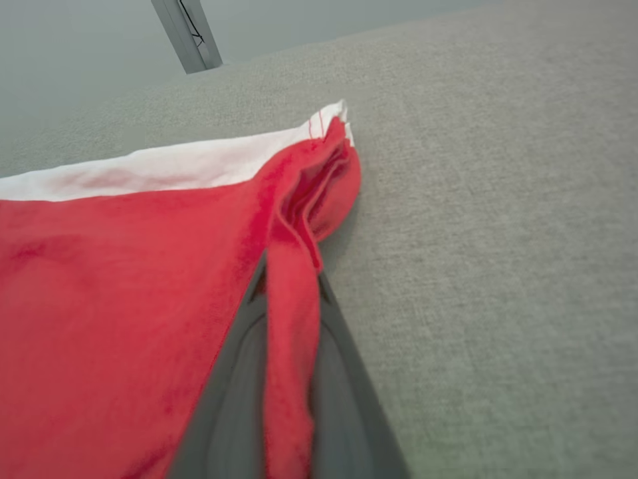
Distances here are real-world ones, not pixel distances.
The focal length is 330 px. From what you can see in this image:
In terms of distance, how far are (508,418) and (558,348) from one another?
0.089 feet

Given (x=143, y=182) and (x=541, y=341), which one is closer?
(x=541, y=341)

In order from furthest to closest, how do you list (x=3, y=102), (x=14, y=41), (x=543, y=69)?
(x=3, y=102)
(x=14, y=41)
(x=543, y=69)

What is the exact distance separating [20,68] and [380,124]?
694 mm

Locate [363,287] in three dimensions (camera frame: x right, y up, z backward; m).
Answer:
(0.016, -0.017, -0.121)

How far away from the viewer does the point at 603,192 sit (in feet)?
0.434

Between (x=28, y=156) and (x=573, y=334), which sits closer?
(x=573, y=334)

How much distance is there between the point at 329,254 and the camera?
0.131 meters

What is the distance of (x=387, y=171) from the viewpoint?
15.4 centimetres

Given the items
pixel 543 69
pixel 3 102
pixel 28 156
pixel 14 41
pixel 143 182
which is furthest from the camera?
pixel 3 102

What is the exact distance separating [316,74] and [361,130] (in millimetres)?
80

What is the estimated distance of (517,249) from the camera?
0.123 meters

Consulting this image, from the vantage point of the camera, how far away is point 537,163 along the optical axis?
145 millimetres

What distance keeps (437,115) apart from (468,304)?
0.106 meters

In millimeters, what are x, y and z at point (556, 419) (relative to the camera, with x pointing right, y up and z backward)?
(65, -49, -92)

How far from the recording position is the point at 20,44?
48.2 cm

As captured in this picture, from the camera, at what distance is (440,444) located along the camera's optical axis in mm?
92

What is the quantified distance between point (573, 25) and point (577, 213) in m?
0.171

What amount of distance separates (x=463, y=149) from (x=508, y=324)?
84mm

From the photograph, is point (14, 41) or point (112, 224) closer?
point (112, 224)

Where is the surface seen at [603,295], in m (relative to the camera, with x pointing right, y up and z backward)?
(0.092, -0.018, -0.109)

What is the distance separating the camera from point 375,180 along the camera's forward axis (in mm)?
151

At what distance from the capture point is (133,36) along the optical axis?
19.68 inches
